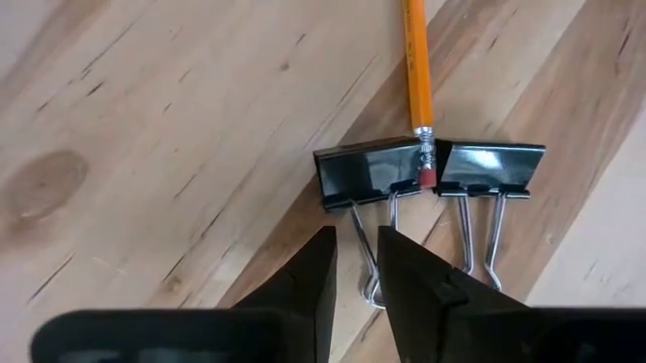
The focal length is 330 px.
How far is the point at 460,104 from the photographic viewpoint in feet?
0.376

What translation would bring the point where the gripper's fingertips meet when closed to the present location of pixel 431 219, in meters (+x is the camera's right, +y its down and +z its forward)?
(0.024, -0.006, 0.002)

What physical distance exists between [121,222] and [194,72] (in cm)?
5.2

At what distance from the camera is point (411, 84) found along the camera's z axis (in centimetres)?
11.1

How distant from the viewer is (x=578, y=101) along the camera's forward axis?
0.121 m

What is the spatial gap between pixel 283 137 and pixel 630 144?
130mm

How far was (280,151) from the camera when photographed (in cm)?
10.6

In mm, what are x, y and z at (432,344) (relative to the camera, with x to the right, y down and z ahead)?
(20, 32, 64)

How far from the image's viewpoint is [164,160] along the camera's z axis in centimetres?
10.1

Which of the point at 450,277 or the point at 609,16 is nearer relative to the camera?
the point at 450,277

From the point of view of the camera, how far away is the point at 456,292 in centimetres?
6.2

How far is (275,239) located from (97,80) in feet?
0.241

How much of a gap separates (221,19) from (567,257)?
0.478 ft

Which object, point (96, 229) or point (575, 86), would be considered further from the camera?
point (575, 86)

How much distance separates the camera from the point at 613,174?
12.1 centimetres

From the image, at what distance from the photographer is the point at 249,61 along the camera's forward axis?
0.347 feet

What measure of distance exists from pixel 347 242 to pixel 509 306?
0.056 meters

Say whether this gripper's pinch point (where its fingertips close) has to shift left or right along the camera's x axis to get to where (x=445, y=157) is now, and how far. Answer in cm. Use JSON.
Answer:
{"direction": "right", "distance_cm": 2.7}

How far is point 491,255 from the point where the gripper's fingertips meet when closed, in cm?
4.6

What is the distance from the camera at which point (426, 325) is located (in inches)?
2.60

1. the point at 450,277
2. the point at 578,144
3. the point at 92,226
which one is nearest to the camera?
the point at 450,277

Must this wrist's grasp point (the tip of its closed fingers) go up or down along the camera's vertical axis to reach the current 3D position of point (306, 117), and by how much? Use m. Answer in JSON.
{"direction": "up", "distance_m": 0.040}

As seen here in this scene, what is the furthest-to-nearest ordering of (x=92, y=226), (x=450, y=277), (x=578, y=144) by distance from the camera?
(x=578, y=144), (x=92, y=226), (x=450, y=277)

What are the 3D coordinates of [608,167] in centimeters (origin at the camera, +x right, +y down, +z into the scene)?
(10.4, -0.5, 12.1)

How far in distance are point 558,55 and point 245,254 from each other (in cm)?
13.3

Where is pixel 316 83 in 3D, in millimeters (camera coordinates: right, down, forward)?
(-4, -33, 108)
